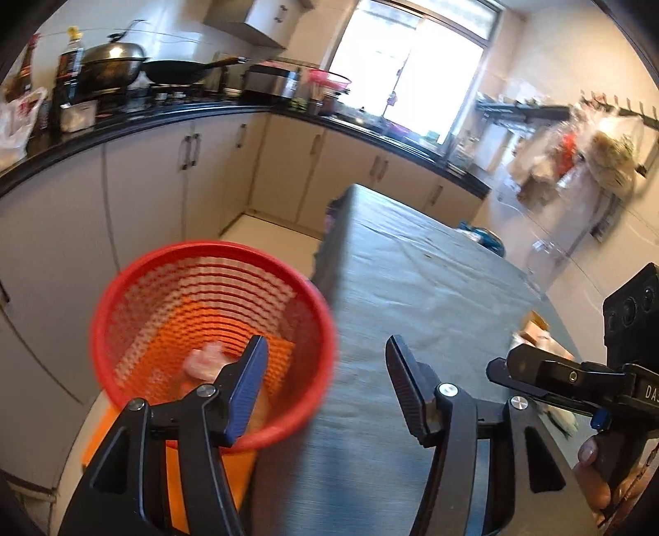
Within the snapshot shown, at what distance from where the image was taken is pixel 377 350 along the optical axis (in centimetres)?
22.2

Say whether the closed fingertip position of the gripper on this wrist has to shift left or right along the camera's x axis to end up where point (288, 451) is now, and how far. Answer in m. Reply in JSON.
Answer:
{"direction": "left", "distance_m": 0.027}

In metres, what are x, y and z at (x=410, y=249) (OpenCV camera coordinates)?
(0.142, -0.043, 0.418)

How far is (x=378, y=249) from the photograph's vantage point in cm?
37.5

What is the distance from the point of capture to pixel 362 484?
124 millimetres

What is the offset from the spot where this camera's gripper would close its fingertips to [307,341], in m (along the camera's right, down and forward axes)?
(-0.018, 0.026, 0.097)

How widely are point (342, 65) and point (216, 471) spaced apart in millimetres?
2224

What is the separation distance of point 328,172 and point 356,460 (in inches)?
59.26

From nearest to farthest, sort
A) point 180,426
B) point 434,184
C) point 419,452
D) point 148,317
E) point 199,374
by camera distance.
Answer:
point 180,426
point 419,452
point 148,317
point 199,374
point 434,184

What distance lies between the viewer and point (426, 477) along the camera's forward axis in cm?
13.5

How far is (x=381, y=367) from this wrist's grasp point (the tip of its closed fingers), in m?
0.10

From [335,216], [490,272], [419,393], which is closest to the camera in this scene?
[419,393]

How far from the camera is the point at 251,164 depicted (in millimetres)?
1357

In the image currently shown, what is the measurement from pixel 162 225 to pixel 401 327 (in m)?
0.86

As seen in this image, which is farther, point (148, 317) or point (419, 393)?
point (148, 317)

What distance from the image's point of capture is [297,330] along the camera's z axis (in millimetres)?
246

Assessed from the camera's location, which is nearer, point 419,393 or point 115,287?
point 419,393

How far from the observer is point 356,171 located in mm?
1416

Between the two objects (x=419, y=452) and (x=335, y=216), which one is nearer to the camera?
(x=419, y=452)

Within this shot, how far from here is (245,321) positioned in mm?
298

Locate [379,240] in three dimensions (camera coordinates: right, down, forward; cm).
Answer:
(8.4, -5.4, 40.0)

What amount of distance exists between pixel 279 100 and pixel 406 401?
1636 mm

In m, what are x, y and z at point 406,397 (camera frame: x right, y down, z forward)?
(0.029, 0.046, 0.083)

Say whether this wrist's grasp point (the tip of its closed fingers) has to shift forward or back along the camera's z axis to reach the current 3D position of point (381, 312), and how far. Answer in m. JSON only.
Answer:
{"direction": "forward", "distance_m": 0.135}

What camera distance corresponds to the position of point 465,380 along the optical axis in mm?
228

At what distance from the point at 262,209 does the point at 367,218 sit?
53.32 inches

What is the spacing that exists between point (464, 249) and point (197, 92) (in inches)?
48.12
